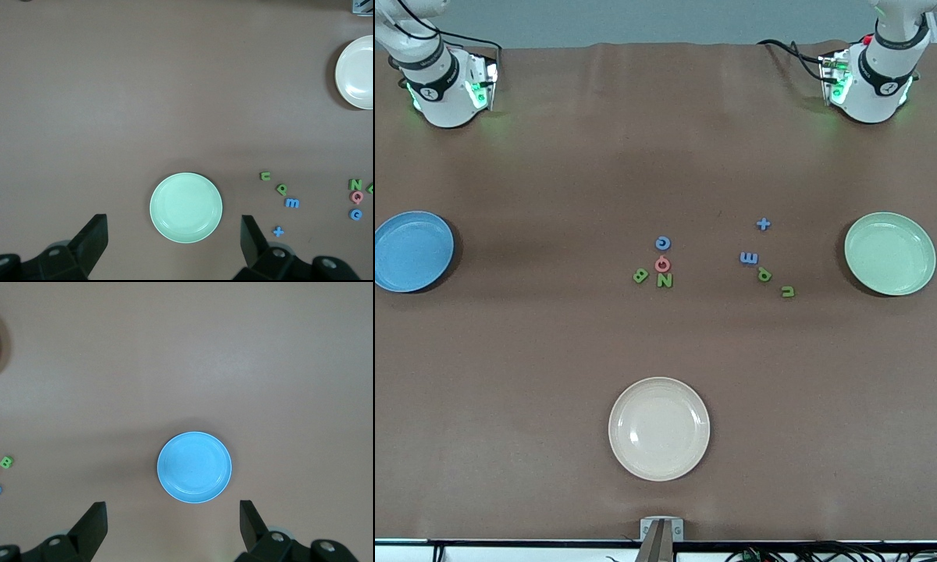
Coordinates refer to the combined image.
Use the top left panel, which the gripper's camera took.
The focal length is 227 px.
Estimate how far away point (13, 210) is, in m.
0.63
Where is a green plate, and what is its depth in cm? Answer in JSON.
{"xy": [186, 207], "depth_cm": 64.1}
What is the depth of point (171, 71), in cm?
62.1
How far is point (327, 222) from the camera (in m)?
0.66
